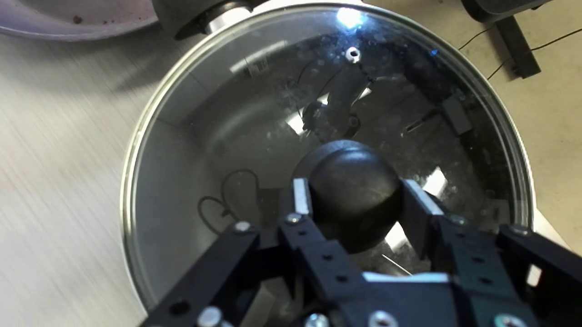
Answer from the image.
What's the range from the camera to the point at (503, 14)? Roughly is fine. Say it as you would aloud. Answer: Thirty-one centimetres.
What's the range from the camera to the point at (28, 212)? Roughly is fine. Say it as you would aloud. Answer: Twenty-eight centimetres.
What's the range from the camera to the point at (255, 143)? Roughly is fine. Say it as you would aloud. Answer: Twenty-one centimetres.
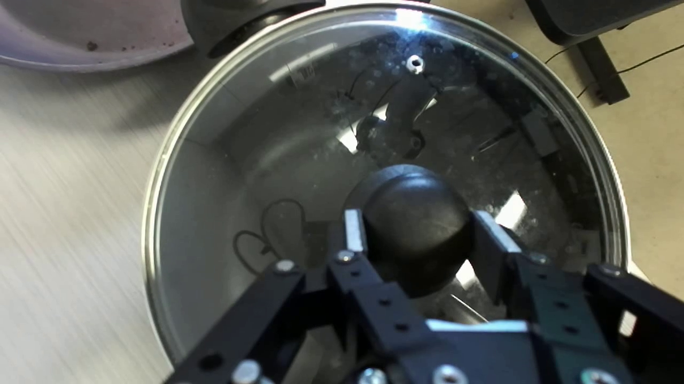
What's the range from the camera to the point at (91, 53)? Roughly is fine. Say it as you would aloud. Answer: Thirty-one centimetres.
What's the range from the camera to the point at (411, 321)? Roughly is fine. Say it as you would aloud. Answer: Nine centimetres.
What's the range from the camera to the point at (508, 113)? Roughly is fine. Say it as you would aloud. Answer: Twenty-two centimetres.
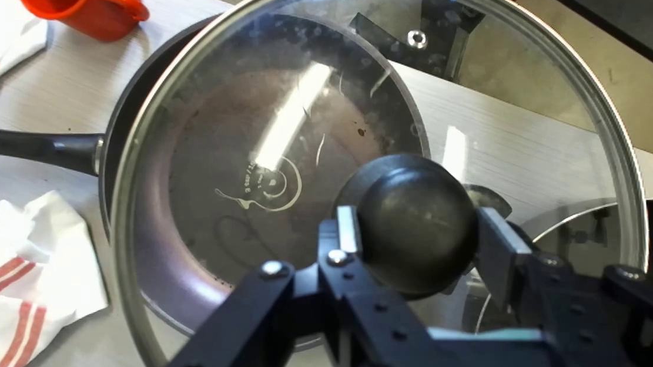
What's the range from the camera to the point at (243, 223)? Roughly is fine. Say it as you would aloud. Answer: Twenty-one centimetres.
What's the range from the camera to the point at (255, 93)? Roughly is fine. Say it as you would aloud. Answer: Twenty-one centimetres.
What's the range from the camera to the point at (346, 352)? Roughly is fine. Say it as you would aloud. Answer: Eleven centimetres.
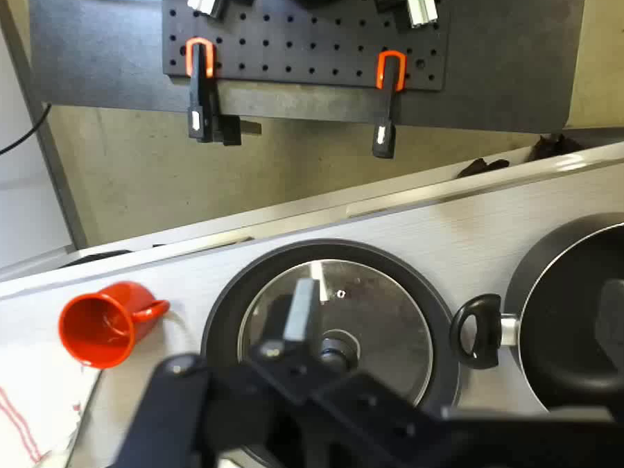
What's the range from the camera to the point at (313, 372)? Roughly is fine. Say it as you would aloud. Answer: Eleven centimetres.
What's the range from the camera to the point at (360, 139)? Roughly is fine. Say it as you would aloud. Answer: One hundred fifty-four centimetres.
What's the range from the camera to the point at (352, 270)? Roughly is fine. Say it as you would aloud. Answer: Sixty-three centimetres.
